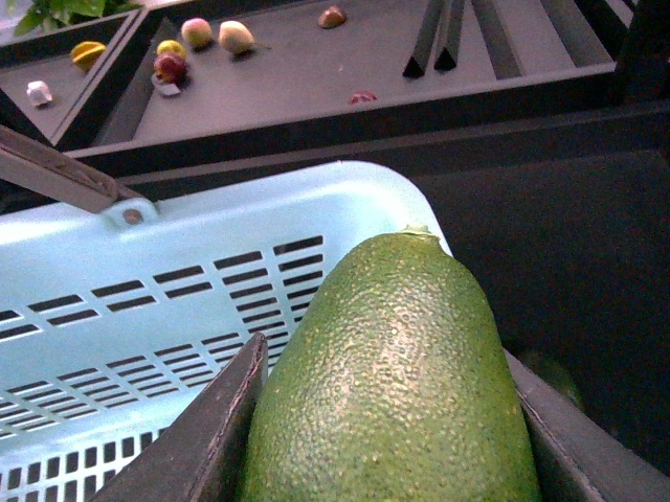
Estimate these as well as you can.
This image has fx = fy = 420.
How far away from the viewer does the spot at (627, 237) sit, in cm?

Roughly 54.5 centimetres.

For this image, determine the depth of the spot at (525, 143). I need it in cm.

Close to 63.2 centimetres.

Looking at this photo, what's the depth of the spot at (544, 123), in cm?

I'd estimate 61.4 centimetres.

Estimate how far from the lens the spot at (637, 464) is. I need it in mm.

61 millimetres, roughly.

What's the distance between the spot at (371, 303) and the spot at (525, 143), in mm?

About 649 millimetres apart.

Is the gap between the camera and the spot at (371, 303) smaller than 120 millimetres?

yes

